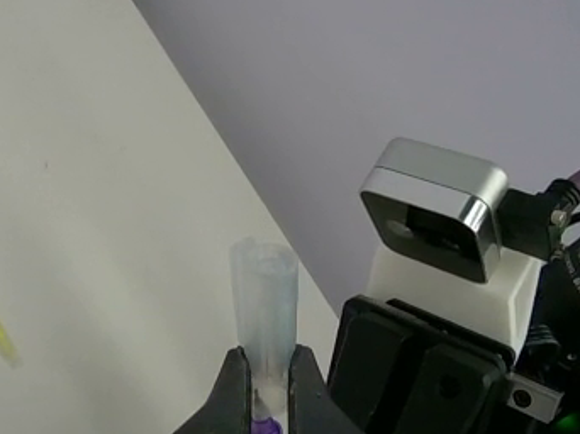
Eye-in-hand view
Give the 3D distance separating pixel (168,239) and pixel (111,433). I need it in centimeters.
22
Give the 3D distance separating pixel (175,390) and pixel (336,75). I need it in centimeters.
45
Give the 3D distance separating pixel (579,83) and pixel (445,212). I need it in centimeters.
57
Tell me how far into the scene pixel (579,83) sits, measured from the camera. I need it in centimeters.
70
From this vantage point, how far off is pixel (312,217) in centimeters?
85
